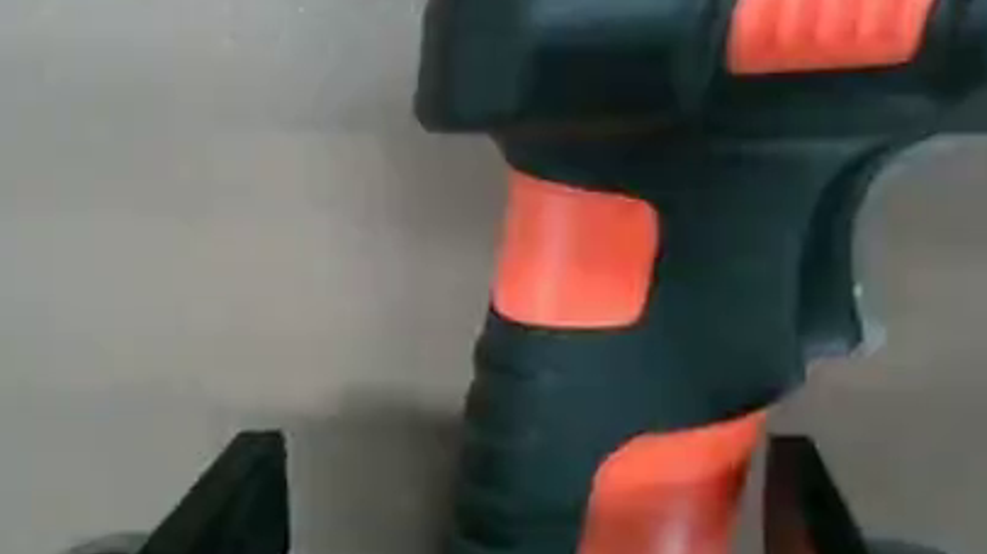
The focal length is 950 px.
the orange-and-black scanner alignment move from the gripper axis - right by 2.2 cm and up by 6.9 cm
